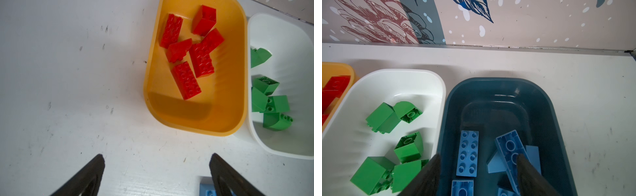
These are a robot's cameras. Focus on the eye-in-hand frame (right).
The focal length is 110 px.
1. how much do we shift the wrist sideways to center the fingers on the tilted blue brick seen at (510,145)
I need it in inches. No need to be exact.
2 inches to the right, roughly.
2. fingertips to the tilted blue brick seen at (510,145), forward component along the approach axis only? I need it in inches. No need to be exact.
About 2 inches along the axis.
